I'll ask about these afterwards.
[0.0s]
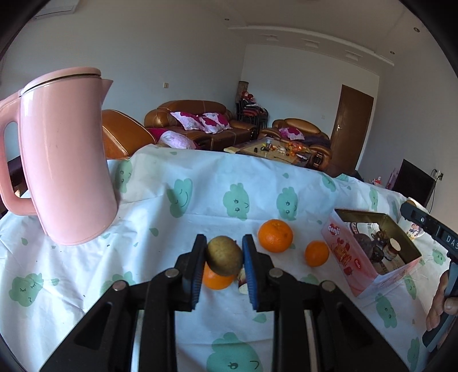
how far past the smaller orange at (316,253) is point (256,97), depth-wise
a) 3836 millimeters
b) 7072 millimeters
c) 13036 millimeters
a)
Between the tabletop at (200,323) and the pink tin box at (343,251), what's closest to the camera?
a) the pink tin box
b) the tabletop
b)
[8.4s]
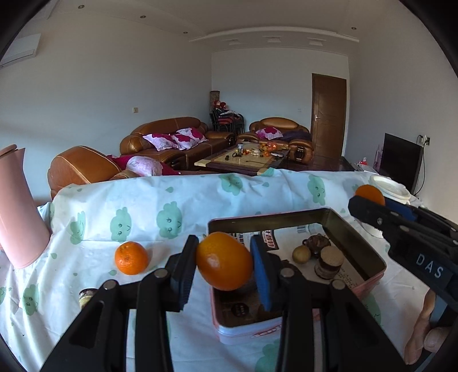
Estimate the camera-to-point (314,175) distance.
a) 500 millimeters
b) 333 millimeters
b)
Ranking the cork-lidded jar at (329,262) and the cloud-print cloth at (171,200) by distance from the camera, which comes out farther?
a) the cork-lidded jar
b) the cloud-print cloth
b)
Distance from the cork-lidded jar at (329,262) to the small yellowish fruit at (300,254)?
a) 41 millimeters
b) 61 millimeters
a)
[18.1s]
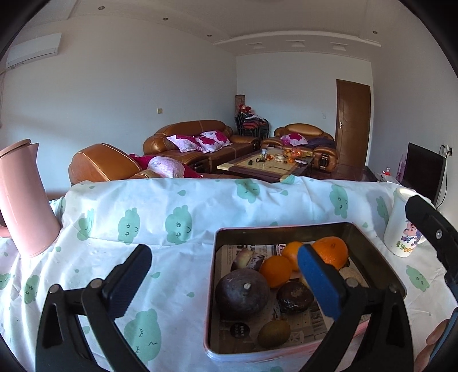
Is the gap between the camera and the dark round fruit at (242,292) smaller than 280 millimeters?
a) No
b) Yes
b)
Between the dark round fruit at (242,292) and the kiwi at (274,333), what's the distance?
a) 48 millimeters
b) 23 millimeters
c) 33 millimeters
a)
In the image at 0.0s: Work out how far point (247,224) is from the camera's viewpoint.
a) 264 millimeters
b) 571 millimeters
a)
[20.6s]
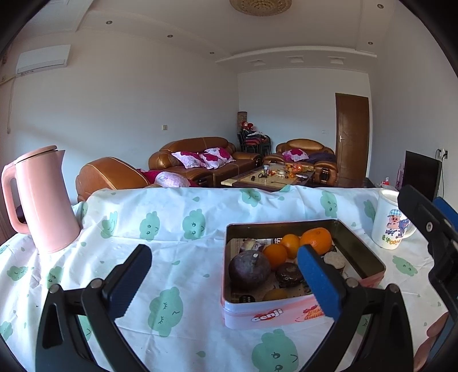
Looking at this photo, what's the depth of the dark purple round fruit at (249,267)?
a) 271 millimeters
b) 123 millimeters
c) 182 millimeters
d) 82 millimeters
c)
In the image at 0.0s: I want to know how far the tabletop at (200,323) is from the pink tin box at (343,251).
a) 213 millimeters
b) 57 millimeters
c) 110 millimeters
a)
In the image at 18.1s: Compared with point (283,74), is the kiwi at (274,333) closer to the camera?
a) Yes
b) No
a)
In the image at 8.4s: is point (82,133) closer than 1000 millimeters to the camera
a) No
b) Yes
a)
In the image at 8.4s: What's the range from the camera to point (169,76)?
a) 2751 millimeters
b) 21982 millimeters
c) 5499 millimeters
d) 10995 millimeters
a)
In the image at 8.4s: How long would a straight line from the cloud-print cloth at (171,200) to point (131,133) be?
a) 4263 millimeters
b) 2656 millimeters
b)
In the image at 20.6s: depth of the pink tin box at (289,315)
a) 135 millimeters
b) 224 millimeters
a)
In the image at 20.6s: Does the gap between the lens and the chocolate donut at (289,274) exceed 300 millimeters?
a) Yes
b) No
b)
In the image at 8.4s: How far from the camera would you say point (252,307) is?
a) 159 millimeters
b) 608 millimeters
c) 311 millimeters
a)
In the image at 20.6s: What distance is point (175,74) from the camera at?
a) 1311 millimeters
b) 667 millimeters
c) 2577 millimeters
c)
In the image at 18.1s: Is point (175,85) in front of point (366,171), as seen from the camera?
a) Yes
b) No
a)
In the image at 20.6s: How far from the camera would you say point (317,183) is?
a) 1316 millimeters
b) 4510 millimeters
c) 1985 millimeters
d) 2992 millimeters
d)
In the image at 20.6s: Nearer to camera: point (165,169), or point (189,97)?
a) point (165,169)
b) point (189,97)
a)
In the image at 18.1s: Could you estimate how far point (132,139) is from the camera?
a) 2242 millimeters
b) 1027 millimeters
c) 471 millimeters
a)
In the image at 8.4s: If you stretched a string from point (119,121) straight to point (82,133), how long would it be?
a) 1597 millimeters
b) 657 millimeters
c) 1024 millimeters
b)
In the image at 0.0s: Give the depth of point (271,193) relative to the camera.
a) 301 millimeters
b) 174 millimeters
a)
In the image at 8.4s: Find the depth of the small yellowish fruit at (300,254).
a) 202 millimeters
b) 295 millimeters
a)
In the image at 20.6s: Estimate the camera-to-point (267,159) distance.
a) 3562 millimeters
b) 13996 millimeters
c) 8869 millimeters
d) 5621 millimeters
a)
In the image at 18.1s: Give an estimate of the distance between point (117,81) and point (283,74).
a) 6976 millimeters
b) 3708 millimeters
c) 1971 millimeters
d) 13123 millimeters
b)
